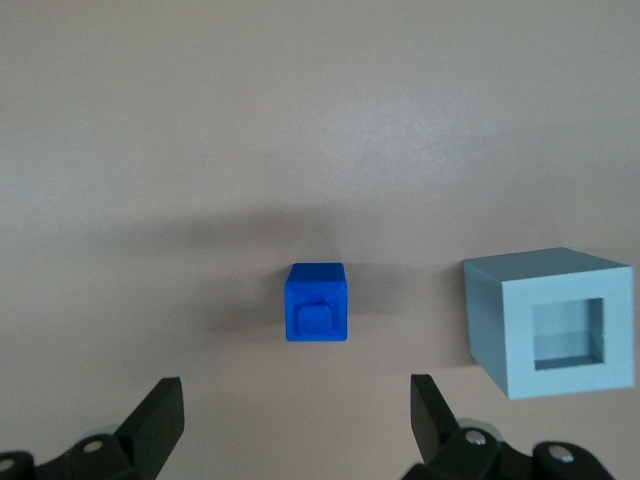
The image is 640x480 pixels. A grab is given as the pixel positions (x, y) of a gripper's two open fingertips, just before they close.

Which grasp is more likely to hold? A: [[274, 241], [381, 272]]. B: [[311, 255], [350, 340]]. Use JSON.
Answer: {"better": "B", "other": "slips"}

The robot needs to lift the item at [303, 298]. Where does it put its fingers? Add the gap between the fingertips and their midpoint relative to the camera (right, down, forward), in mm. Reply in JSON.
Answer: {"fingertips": [[275, 302], [358, 301]], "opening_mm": 66, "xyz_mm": [-6, 48, 304]}

